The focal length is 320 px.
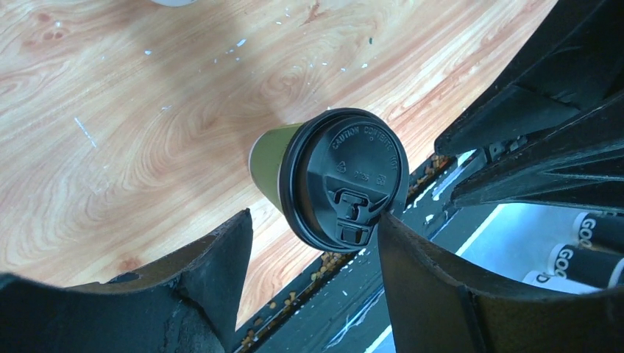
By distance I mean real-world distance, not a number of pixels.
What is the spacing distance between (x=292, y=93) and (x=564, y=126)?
8.54 inches

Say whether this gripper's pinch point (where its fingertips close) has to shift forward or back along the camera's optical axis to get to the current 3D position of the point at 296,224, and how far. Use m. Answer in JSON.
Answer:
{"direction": "forward", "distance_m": 0.031}

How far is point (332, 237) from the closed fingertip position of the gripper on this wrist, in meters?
0.032

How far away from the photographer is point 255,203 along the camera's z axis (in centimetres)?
28.9

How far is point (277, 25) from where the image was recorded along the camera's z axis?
269 millimetres

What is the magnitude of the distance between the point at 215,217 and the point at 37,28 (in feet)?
0.564

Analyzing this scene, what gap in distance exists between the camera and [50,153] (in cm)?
21.1

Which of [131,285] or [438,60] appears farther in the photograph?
[438,60]

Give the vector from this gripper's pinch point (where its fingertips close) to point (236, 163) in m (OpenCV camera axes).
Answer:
(-0.068, -0.031, 0.125)

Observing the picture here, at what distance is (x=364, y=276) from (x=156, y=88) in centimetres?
28.5

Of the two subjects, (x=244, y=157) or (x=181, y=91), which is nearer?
(x=181, y=91)

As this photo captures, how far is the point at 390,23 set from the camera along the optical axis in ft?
1.068

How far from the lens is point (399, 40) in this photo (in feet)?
1.099

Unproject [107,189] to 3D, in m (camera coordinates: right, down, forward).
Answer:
(-0.153, 0.007, 0.230)

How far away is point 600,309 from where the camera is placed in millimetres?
38

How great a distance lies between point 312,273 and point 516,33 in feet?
1.374

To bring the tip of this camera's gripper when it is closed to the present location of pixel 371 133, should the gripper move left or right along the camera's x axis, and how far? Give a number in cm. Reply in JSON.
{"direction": "right", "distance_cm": 3.3}

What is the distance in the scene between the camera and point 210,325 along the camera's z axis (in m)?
0.088

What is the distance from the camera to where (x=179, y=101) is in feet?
0.798

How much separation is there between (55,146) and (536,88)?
0.278 m

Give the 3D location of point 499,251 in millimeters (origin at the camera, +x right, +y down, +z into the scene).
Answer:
(288, 114, 502)

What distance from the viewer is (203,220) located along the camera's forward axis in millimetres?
269

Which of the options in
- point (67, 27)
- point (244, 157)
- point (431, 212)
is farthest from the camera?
point (431, 212)

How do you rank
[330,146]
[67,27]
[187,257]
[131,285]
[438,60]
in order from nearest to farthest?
[131,285] → [187,257] → [330,146] → [67,27] → [438,60]

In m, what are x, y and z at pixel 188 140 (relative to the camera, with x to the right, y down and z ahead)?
(-0.103, -0.031, 0.251)

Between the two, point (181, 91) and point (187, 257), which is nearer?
point (187, 257)

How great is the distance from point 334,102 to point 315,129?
0.140 m
